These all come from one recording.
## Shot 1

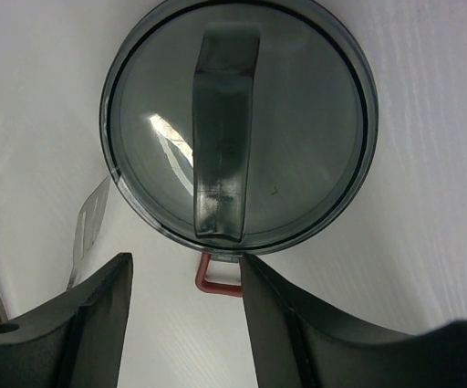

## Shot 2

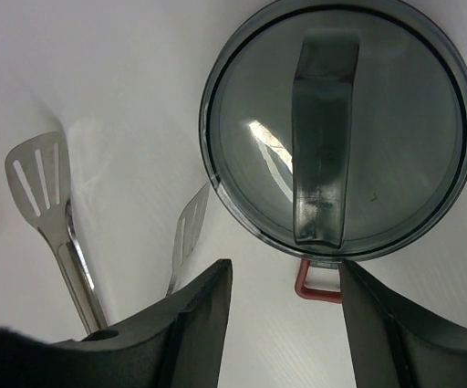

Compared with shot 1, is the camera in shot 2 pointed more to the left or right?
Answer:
left
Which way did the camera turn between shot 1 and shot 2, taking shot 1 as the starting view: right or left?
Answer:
left
